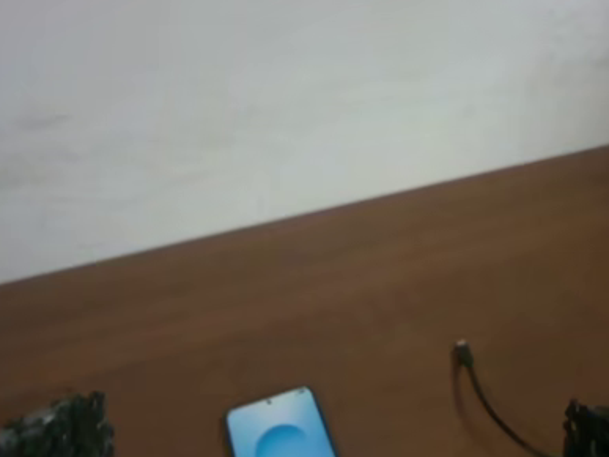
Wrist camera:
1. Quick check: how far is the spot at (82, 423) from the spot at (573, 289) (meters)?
I get 0.529m.
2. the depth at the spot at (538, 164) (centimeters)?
It's 68.6cm away.
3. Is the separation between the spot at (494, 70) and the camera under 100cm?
Yes.
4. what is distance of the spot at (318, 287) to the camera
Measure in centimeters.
I'd say 53.5cm.
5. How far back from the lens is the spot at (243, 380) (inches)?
Looks like 17.9in.
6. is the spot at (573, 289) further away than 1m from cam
No.
